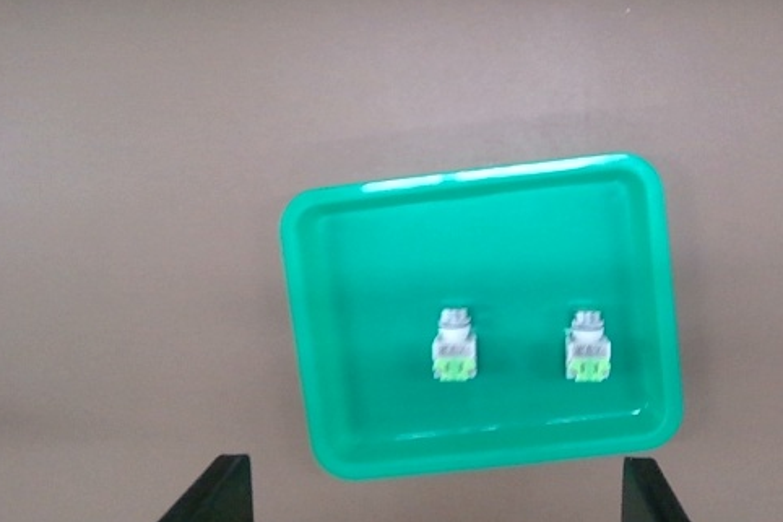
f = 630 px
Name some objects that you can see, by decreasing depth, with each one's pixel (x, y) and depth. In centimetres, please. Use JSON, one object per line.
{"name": "green plastic tray", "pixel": [371, 269], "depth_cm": 57.9}
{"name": "small white connector", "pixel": [454, 348], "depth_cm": 55.1}
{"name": "small white connector", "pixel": [587, 345], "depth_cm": 55.0}

